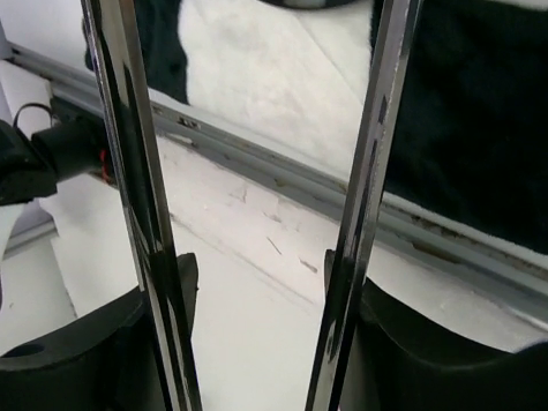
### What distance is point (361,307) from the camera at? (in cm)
around 9 centimetres

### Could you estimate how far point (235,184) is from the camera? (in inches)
around 15 inches

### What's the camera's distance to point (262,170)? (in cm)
around 35 centimetres

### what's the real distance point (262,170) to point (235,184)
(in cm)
around 4 centimetres

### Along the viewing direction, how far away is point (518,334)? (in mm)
around 252 millimetres

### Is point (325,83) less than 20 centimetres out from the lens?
no

